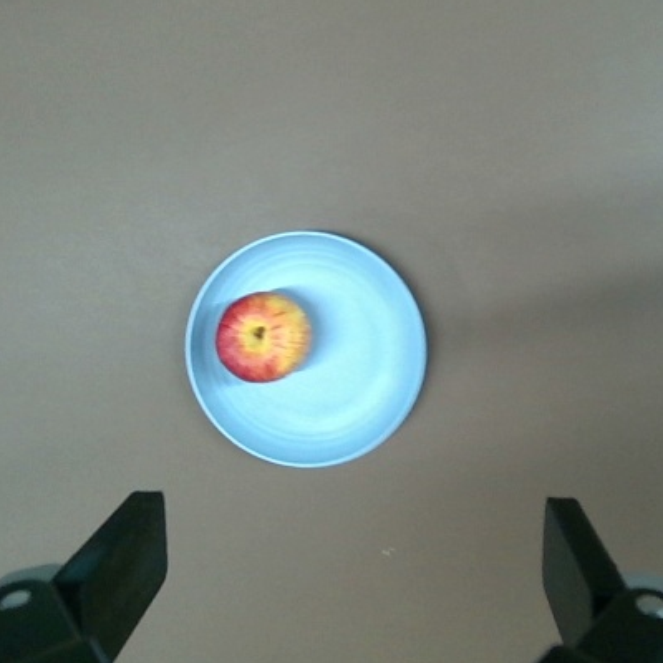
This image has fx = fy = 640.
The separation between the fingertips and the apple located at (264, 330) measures 346 mm.
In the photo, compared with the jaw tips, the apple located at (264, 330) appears higher.
